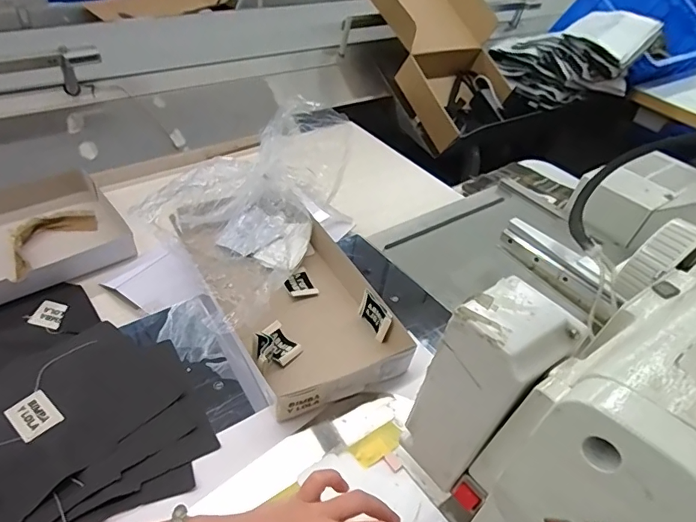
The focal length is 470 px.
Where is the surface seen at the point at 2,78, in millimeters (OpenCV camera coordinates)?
(-668, -352, 864)

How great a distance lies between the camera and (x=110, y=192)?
0.692m

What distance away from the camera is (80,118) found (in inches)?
38.28

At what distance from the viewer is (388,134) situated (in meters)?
1.464

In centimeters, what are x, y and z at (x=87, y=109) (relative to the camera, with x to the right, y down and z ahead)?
(-57.0, -32.9, 99.3)

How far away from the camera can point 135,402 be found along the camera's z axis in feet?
1.370

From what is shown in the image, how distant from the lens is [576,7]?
68.94 inches

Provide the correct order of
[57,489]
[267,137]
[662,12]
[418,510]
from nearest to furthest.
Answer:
[57,489] < [418,510] < [267,137] < [662,12]

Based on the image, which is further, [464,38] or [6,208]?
[464,38]

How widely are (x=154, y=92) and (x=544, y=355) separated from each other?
1.104 m

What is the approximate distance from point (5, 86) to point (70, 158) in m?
0.168

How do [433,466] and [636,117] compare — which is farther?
[636,117]

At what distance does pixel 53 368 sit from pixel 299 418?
0.248m

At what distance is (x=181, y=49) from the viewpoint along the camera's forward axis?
1226 millimetres

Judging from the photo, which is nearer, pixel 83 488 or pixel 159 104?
pixel 83 488

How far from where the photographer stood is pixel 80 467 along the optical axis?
35.2 cm

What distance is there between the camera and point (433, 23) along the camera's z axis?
152.1 cm

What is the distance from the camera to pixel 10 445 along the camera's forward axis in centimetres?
35.5

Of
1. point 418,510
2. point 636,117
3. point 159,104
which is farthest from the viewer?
point 636,117

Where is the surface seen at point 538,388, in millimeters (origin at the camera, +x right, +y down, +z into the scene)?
(82, 57, 213)

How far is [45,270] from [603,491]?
566mm

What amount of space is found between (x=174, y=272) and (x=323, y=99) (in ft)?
4.865

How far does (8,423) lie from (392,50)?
1.408 m
